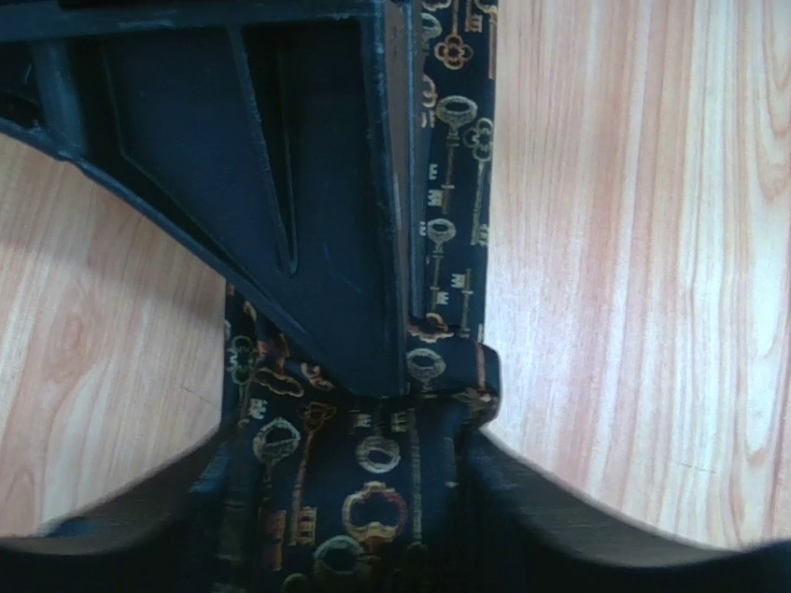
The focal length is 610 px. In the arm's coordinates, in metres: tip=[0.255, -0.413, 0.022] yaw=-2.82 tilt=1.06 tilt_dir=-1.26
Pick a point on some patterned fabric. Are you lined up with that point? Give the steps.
Patterned fabric: pixel (336, 544)
Where the gripper would land, going straight down: (352, 419)
Error right in the image ≈ -0.003 m
Error up in the image ≈ -0.024 m
Image right, in the arm's axes = (cos(yaw), sin(yaw)) = (cos(-2.82), sin(-2.82)) = (-0.949, -0.316)
Image up, in the arm's axes = (-sin(yaw), cos(yaw)) = (0.316, -0.949)
Move = error right · image right + error up · image up = -0.003 · (-0.949, -0.316) + (-0.024) · (0.316, -0.949) = (-0.005, 0.024) m
Goal = tip + move = (0.255, -0.413) + (-0.005, 0.024) = (0.250, -0.389) m
Length of the move = √((-0.005)² + 0.024²) = 0.025 m
Lined up (within 0.02 m)? 0.025 ≥ 0.02, so no
